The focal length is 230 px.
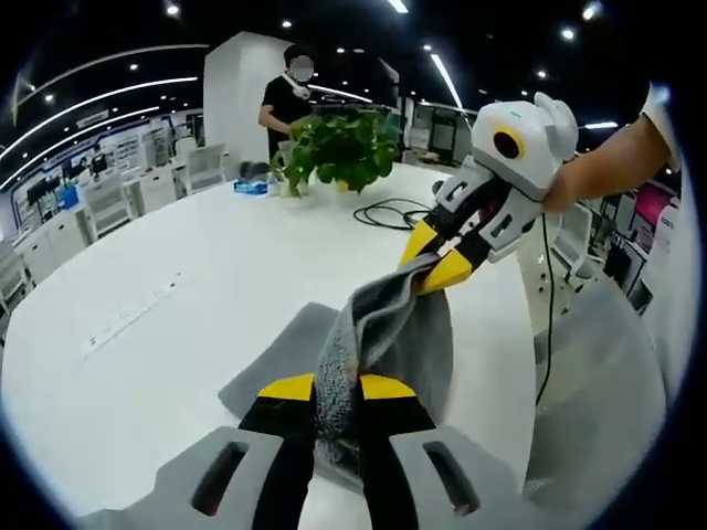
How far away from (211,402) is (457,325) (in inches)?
13.43

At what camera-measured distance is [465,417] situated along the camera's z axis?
0.640ft

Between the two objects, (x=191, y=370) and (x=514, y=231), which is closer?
(x=514, y=231)

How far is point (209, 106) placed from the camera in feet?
8.09

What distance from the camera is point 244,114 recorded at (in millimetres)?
2316

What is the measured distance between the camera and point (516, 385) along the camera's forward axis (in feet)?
0.72

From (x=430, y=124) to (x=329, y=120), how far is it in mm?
6382

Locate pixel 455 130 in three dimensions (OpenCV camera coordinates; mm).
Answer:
(2963, -3775, 5043)

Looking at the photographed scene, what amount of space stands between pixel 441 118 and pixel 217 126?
5.51m

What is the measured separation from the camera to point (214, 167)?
211.2 cm

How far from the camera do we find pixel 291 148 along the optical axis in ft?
2.09

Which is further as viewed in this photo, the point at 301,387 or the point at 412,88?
the point at 412,88

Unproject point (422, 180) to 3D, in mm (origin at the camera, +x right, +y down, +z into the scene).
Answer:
(420, -494, 1182)

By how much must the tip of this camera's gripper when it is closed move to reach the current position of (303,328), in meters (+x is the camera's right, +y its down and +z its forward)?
(-0.052, 0.024, 0.165)

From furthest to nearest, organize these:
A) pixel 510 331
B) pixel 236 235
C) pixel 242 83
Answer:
pixel 242 83, pixel 236 235, pixel 510 331

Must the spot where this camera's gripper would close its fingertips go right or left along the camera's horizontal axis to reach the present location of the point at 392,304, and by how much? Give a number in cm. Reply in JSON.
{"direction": "right", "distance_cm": 3.3}

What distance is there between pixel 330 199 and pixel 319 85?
224.21 inches

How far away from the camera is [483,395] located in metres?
0.22

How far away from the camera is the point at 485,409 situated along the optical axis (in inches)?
7.90

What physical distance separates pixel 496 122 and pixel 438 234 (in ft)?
0.36

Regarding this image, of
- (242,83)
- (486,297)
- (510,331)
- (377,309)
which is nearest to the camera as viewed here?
(377,309)

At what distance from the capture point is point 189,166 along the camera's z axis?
6.112ft

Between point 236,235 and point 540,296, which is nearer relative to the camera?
point 236,235

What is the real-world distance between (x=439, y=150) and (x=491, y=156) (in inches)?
264.41

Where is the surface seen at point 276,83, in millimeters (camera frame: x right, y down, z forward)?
(-471, -1265, 1164)

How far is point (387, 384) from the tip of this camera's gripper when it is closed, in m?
0.04

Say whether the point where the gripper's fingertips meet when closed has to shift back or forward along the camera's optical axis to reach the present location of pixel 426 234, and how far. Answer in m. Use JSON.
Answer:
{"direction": "forward", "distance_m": 0.063}
